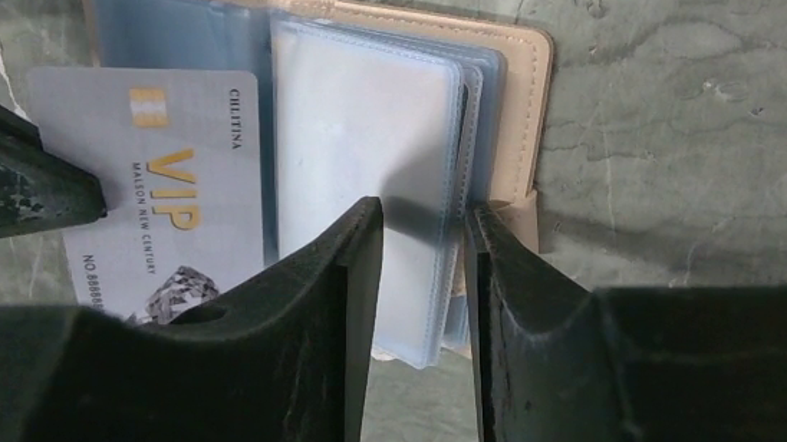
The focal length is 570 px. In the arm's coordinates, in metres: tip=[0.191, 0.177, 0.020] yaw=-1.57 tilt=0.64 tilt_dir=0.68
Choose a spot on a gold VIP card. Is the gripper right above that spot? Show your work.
Gold VIP card: at (167, 138)
Spot straight below the gripper: (432, 204)
Error right in the image ~ -0.070 m
Error up in the image ~ 0.015 m
Image right, in the arm's axes = (cos(yaw), sin(yaw)) = (cos(-1.57), sin(-1.57)) = (0.001, -1.000)
Image up, in the arm's axes = (-sin(yaw), cos(yaw)) = (1.000, 0.001)
Move = error right * image right + error up * image up = -0.070 * (0.001, -1.000) + 0.015 * (1.000, 0.001) = (0.015, 0.070) m
Target = tip + move = (0.191, 0.177) + (0.015, 0.070) = (0.206, 0.247) m
Distance to move = sqrt(0.015**2 + 0.070**2) = 0.072 m
Lined up (within 0.02 m)? 0.072 >= 0.02, so no
